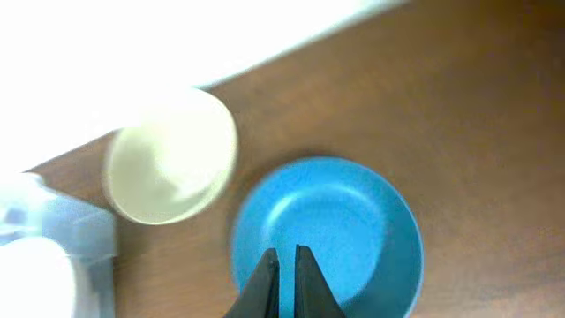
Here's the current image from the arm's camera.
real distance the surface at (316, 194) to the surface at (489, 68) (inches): 11.2
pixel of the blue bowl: (335, 222)
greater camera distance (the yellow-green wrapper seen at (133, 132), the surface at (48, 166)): No yellow-green wrapper in view
